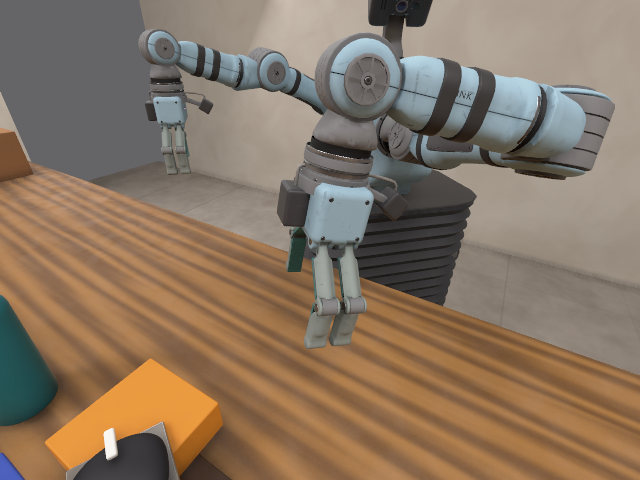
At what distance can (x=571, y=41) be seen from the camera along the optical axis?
1.62 metres

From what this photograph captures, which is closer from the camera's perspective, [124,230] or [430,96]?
[430,96]

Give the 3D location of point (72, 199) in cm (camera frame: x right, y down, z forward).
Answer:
(-70.2, -11.5, 90.9)

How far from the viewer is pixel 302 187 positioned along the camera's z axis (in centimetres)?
28.6

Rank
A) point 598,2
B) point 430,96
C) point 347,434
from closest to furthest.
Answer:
point 430,96
point 347,434
point 598,2

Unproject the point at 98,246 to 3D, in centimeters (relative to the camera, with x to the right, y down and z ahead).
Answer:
(-48.4, 1.4, 70.1)

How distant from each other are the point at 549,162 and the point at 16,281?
0.85 metres

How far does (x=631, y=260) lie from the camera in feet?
6.18

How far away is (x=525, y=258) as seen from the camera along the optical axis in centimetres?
217.6

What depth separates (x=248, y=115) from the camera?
2831mm

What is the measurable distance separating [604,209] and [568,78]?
0.77 m

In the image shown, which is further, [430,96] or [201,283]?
[201,283]

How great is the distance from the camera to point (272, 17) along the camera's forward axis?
2340mm

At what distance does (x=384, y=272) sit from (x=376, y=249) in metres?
0.08

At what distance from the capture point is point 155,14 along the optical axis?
2868 millimetres

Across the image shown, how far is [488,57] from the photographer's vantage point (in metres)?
1.81

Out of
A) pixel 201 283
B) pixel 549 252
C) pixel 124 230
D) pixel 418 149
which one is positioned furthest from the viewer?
pixel 549 252

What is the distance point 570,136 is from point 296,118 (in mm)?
2504

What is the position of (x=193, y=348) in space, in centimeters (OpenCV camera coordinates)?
(-18.5, 15.9, 46.9)

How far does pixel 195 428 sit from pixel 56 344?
313 millimetres

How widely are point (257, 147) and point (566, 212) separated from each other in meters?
2.39

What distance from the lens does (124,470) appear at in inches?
9.90

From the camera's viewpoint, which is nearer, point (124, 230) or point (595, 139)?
point (595, 139)
